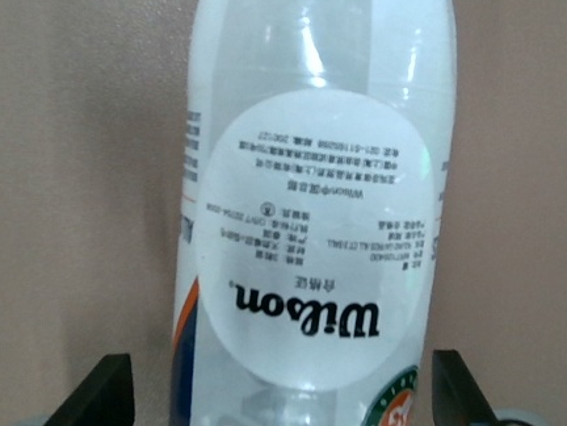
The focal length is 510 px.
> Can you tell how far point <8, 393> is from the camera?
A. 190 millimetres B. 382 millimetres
A
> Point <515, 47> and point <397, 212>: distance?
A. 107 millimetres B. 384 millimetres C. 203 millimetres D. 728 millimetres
A
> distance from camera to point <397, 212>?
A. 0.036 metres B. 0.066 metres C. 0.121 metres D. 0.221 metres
C
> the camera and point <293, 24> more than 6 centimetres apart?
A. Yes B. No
A
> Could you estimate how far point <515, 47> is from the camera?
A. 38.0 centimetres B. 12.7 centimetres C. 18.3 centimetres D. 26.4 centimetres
C
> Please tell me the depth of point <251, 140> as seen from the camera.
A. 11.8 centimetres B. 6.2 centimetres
A
